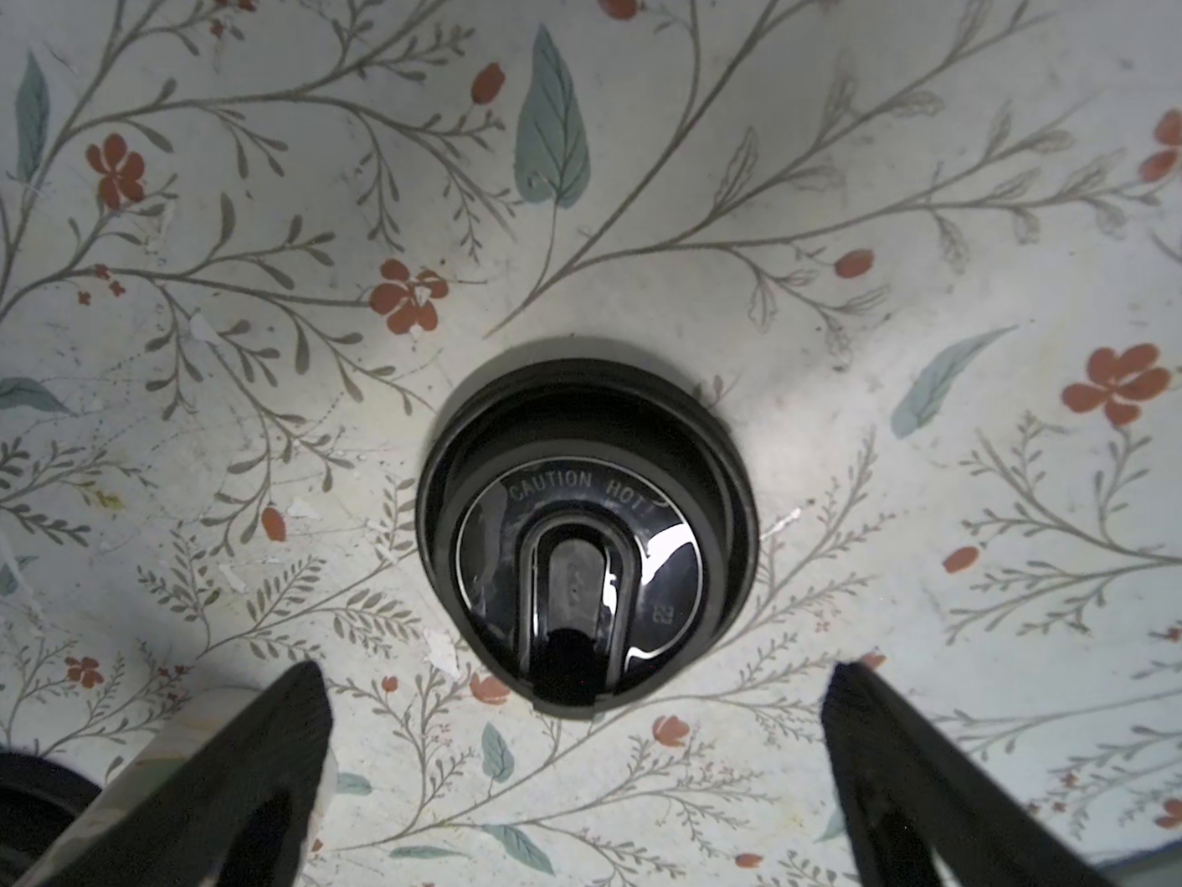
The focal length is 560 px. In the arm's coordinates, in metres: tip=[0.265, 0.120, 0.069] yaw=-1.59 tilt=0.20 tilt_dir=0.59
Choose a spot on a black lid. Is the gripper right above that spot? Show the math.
Black lid: at (583, 535)
Spot straight below the gripper: (610, 552)
Gap right in the picture ≈ -0.006 m
Gap up in the picture ≈ 0.003 m
Picture right, in the arm's axes = (cos(yaw), sin(yaw)) = (cos(-1.59), sin(-1.59)) = (-0.019, -1.000)
Picture up, in the arm's axes = (-sin(yaw), cos(yaw)) = (1.000, -0.019)
Move = gap right × picture right + gap up × picture up = -0.006 × (-0.019, -1.000) + 0.003 × (1.000, -0.019) = (0.003, 0.006) m
New position = tip + move = (0.265, 0.120) + (0.003, 0.006) = (0.268, 0.126) m
Length of the move = √(0.003² + 0.006²) = 0.007 m
Lined up (within 0.02 m)? 0.007 < 0.02, so yes
